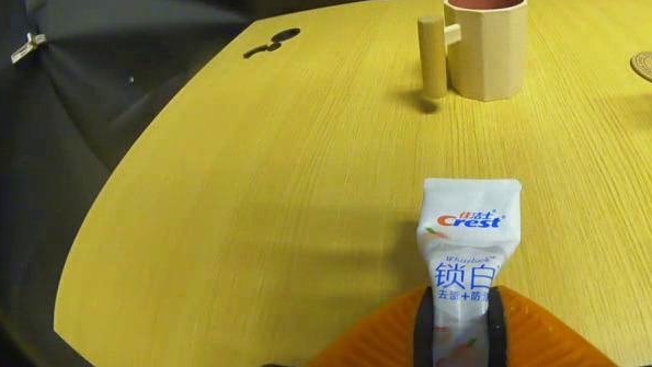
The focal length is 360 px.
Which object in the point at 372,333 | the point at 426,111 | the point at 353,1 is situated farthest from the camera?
the point at 353,1

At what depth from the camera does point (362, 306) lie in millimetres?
205

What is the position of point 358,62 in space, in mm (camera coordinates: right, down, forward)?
(34, -167, 411)

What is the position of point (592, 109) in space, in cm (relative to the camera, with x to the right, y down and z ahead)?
(23.1, -7.2, 23.5)

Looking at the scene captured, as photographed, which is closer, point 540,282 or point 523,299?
point 523,299

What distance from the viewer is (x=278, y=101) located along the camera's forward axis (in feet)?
1.323

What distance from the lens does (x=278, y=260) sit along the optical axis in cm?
25.2

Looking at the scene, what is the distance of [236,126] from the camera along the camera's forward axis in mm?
398

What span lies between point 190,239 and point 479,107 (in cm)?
29.7

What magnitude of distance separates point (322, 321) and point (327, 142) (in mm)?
180

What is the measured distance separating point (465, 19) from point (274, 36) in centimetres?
41.6

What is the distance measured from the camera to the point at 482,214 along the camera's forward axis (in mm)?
140

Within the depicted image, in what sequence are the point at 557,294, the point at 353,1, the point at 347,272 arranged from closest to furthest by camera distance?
the point at 557,294
the point at 347,272
the point at 353,1

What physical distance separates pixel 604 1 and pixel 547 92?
339mm

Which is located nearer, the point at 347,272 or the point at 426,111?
the point at 347,272

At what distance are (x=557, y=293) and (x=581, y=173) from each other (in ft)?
0.355

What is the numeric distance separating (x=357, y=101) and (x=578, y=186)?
0.234 meters

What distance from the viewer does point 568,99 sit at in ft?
0.835

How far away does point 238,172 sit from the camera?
13.26 inches

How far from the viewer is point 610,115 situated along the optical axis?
22.3 cm

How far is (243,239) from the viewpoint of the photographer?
0.277 m

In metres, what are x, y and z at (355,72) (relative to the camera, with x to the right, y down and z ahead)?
(0.030, -0.147, 0.396)
